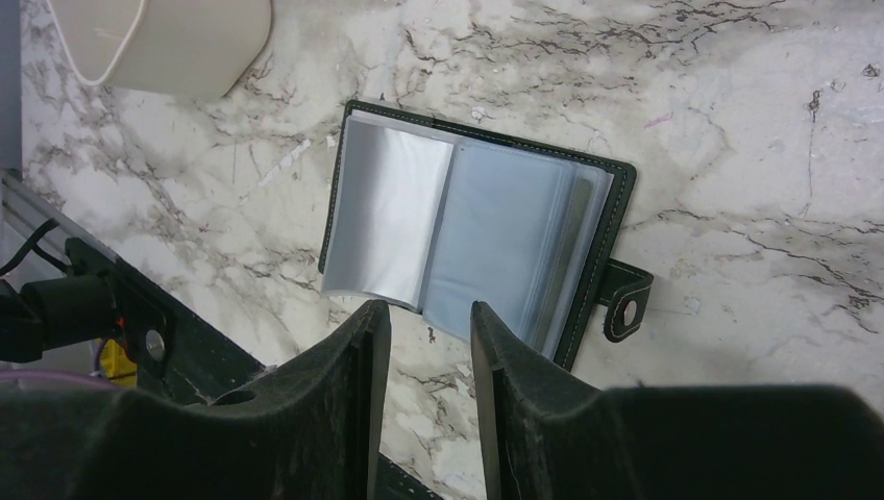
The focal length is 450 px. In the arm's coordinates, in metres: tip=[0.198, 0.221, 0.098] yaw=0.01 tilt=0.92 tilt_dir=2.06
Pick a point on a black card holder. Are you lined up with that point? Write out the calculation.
Black card holder: pixel (628, 294)
Where the gripper would land, going straight down: (512, 282)
Error right in the picture ≈ 0.053 m
Error up in the picture ≈ 0.001 m
Picture right, in the arm's axes = (cos(yaw), sin(yaw)) = (cos(0.01), sin(0.01)) = (1.000, 0.010)
Picture up, in the arm's axes = (-sin(yaw), cos(yaw)) = (-0.010, 1.000)
Move = error right × picture right + error up × picture up = 0.053 × (1.000, 0.010) + 0.001 × (-0.010, 1.000) = (0.053, 0.002) m
Target = tip + move = (0.198, 0.221) + (0.053, 0.002) = (0.251, 0.223) m
Length of the move = √(0.053² + 0.002²) = 0.053 m
Lined up (within 0.02 m)? 0.053 ≥ 0.02, so no
